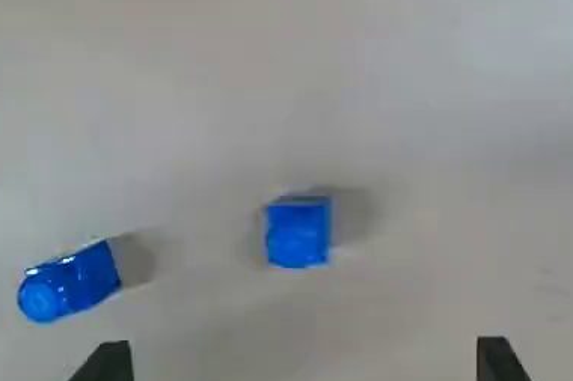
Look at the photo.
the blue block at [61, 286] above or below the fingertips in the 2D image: Above.
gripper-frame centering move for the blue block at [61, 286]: 15 cm to the left; 4 cm down.
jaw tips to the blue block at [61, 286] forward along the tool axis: 16 cm.
